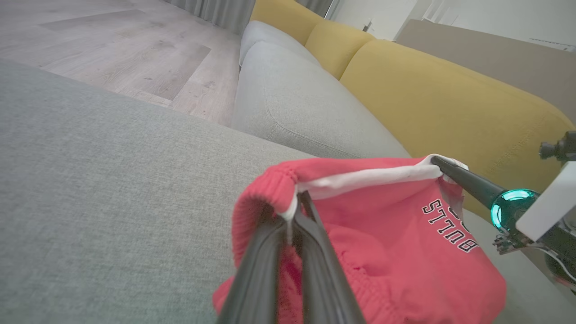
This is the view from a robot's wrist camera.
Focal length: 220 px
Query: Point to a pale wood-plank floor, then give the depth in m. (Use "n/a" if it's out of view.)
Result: (112, 40), 1.19 m
